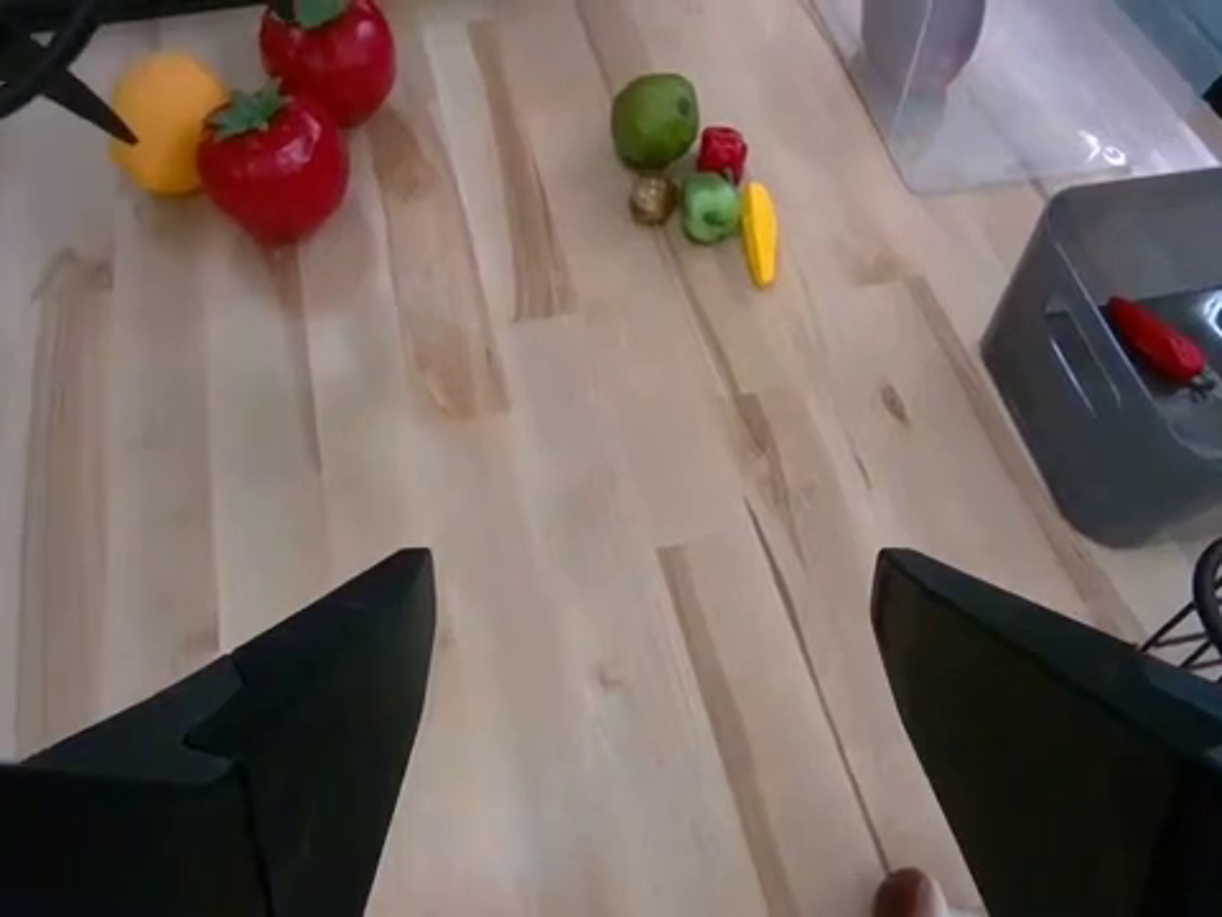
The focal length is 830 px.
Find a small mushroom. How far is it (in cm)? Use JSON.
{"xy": [655, 194], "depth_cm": 42.3}
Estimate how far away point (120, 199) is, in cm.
43.4
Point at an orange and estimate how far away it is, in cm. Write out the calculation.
Pixel: (169, 90)
Opposite edges: (142, 186), (183, 54)
Span in pixels = √((183 − 142)² + (186 − 54)²) = 138 px
Physical span ≈ 6.9 cm
Depth = focal length × physical span ÷ span in pixels = 830 × 6.9 ÷ 138 = 41.5 cm
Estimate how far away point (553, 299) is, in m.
0.409
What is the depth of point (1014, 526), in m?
0.357
